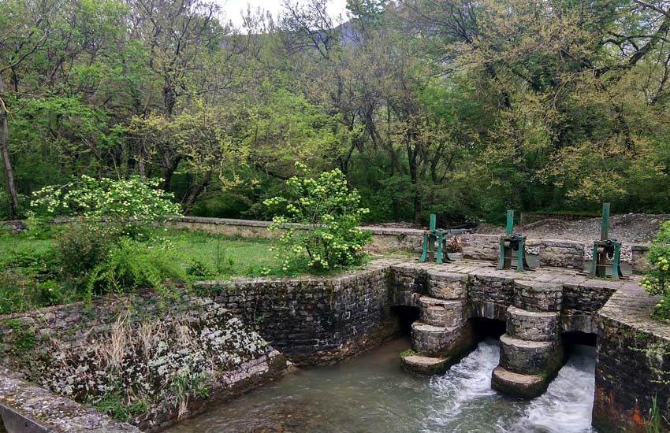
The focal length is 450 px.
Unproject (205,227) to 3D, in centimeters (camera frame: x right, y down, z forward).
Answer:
(-432, 38, 1502)

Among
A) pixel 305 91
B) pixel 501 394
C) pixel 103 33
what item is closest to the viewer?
pixel 501 394

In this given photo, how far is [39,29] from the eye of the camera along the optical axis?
1339cm

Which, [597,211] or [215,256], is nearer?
[215,256]

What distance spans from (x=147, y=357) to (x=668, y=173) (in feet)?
47.1

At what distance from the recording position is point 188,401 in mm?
6535

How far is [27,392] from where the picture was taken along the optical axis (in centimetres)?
434

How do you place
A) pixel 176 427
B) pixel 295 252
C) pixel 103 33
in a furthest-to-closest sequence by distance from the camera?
pixel 103 33 → pixel 295 252 → pixel 176 427

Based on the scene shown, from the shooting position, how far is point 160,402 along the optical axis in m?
6.24

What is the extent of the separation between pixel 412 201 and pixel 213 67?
9.14 metres

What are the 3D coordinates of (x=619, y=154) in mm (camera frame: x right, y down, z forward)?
(8276, -1797, 13078)

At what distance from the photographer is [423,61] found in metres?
17.5

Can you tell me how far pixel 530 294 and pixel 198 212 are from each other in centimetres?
1325

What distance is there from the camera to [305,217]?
9578 millimetres

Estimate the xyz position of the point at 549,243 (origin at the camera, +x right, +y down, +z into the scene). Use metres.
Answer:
(4.95, 0.63, 10.42)

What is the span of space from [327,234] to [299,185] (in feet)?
3.99

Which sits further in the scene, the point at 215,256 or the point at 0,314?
the point at 215,256

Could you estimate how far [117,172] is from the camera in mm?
15227

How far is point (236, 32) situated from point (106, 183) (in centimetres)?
1309

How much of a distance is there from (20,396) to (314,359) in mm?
5046

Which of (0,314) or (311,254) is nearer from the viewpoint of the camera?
(0,314)

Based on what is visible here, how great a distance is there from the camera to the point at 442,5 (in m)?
16.5

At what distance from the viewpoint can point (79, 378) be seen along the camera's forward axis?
5961 mm
